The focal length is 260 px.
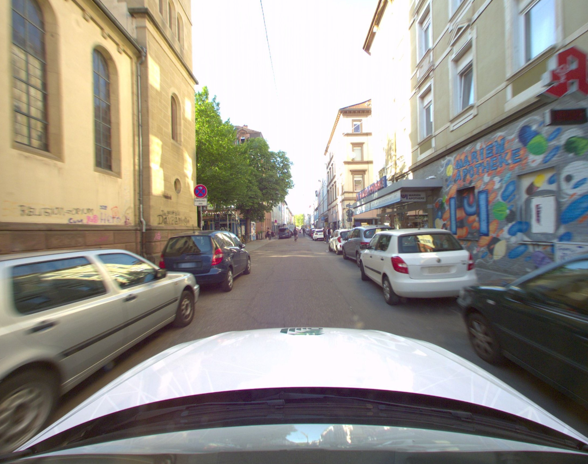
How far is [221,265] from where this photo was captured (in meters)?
6.41

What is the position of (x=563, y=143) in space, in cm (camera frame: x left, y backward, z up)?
(-579, -547, 189)

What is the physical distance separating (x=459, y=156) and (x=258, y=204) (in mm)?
24607

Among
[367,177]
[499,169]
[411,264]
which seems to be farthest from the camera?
[367,177]

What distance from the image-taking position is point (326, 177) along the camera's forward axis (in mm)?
52788

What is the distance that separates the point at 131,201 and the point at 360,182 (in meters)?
31.1

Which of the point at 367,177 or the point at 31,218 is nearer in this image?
the point at 31,218

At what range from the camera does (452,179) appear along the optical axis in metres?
9.62

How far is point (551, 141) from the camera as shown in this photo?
5.73 meters

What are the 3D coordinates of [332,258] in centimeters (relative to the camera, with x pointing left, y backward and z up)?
(-201, -1342, -133)

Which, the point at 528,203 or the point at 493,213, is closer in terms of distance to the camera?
the point at 528,203

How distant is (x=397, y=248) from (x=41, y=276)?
4.95 meters

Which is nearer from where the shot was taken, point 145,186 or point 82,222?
point 82,222

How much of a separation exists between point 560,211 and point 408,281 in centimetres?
406

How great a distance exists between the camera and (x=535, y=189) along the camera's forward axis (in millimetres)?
6341

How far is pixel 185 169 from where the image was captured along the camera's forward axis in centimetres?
1452

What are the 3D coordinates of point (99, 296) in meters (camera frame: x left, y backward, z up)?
(1.98, -2.70, -0.65)

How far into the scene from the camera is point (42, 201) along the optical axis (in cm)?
696

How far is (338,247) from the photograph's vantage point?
49.4ft

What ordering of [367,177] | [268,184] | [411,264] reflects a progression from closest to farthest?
[411,264] < [268,184] < [367,177]

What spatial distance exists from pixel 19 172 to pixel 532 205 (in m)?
12.7

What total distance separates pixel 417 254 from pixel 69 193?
31.2ft

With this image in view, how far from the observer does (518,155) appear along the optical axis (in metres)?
6.64
